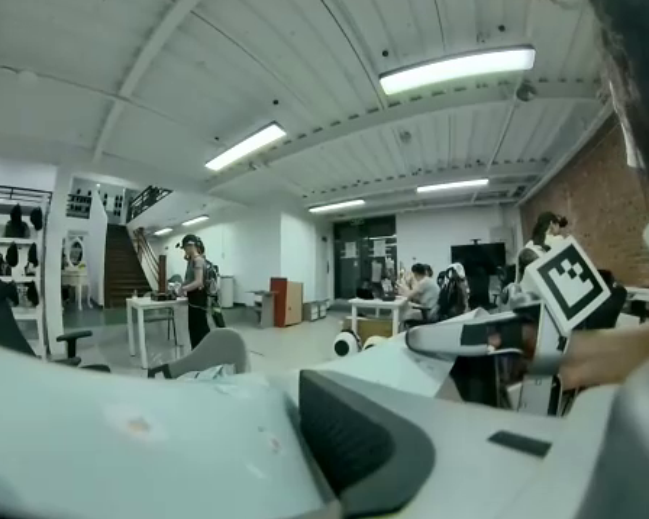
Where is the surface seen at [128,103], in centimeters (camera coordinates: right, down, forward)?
(-174.7, -151.5, 127.4)

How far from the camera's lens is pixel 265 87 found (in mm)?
1746

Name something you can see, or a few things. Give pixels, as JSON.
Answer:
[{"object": "tablecloth", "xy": [109, 437]}]

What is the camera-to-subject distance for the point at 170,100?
1.60 m

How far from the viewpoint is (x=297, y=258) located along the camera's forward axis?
185.49 inches

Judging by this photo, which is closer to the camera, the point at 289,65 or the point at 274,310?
the point at 289,65

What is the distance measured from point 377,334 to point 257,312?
243.2cm

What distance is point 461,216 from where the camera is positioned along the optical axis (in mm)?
4734

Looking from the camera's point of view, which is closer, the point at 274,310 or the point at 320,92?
the point at 320,92

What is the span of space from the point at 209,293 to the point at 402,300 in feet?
7.23

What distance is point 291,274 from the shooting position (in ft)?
14.79

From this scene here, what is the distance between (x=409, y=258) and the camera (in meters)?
5.13

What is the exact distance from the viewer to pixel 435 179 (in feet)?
12.18

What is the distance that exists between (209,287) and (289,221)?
2649 mm

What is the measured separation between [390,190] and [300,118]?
238.3 centimetres

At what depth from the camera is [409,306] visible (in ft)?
9.45

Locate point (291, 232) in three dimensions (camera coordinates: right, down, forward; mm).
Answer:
(-678, -572, 4558)

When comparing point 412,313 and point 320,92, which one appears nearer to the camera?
point 320,92
